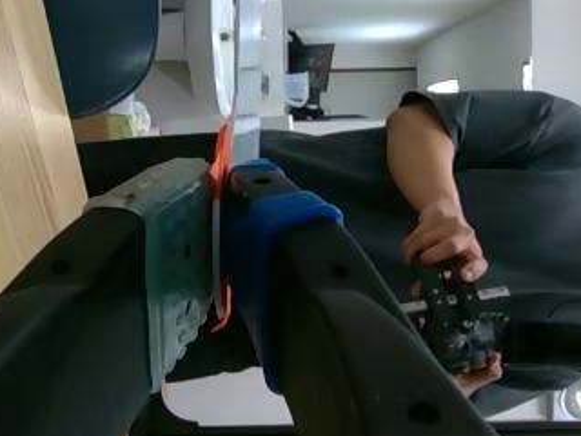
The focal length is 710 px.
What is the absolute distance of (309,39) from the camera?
10.232 feet

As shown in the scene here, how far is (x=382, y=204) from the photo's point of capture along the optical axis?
108.9 cm

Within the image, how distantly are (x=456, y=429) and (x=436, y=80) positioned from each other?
333.1 centimetres

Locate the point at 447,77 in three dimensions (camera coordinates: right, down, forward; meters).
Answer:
(0.721, -0.648, 3.232)

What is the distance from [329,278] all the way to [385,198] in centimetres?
100.6

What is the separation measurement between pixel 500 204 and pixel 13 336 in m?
1.142

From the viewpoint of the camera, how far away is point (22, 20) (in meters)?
0.471

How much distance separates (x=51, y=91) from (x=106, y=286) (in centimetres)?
48.3

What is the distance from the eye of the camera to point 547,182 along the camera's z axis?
115.1 cm

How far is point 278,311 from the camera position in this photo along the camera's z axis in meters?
0.103

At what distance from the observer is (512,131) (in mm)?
1129

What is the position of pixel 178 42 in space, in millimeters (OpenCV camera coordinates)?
(-372, -585, 2337)

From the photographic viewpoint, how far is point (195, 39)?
2.248 m

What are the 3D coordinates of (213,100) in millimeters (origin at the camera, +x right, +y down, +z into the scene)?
(-254, -387, 2328)

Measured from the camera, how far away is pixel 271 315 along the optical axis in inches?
4.21

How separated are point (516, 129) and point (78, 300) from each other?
1.126 m

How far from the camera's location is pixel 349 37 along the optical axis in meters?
3.174
